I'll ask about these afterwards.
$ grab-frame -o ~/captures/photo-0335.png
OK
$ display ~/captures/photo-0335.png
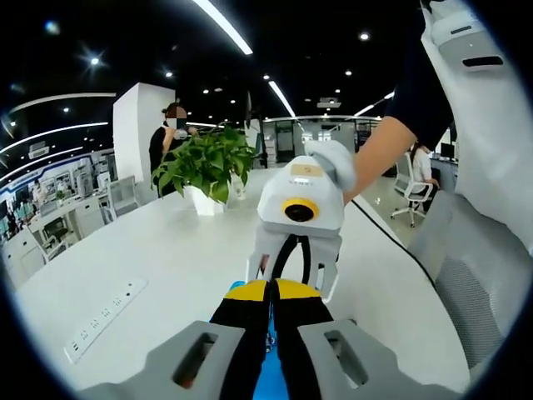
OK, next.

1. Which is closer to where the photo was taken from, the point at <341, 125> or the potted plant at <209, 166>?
The potted plant at <209, 166>
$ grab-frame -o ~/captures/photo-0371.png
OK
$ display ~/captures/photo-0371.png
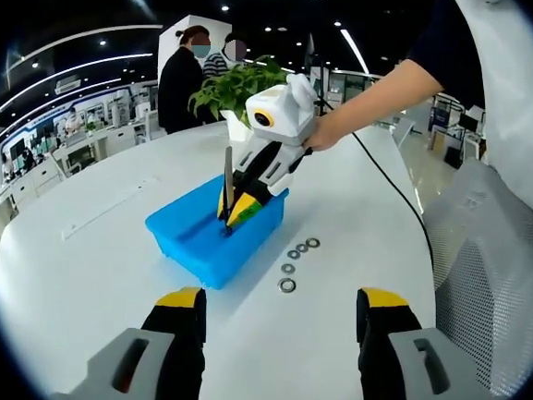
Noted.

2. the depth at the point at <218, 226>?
0.9 feet
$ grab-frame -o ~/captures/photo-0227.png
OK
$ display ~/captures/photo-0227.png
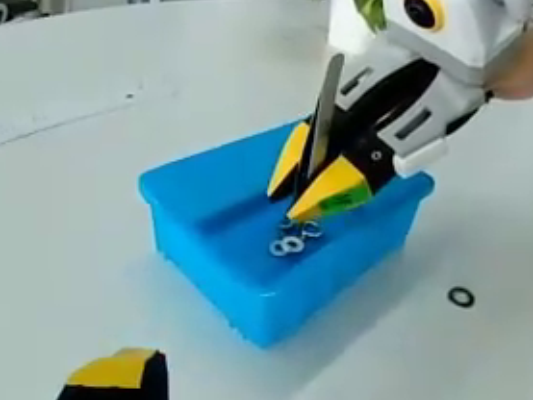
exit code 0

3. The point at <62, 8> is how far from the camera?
7.6 feet
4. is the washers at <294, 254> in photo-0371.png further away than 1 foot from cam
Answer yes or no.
No
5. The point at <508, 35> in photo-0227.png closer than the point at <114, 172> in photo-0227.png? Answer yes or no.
Yes
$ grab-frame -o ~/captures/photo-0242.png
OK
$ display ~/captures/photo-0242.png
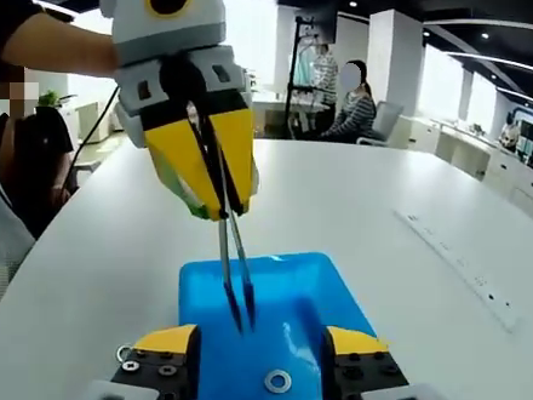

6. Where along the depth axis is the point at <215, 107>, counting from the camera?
0.4 feet
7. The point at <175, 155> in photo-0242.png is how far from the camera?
0.3 feet
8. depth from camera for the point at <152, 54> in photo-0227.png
2.0 feet
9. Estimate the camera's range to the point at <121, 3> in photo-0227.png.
7.6 feet
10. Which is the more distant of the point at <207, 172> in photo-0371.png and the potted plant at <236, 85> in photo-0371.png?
The potted plant at <236, 85> in photo-0371.png
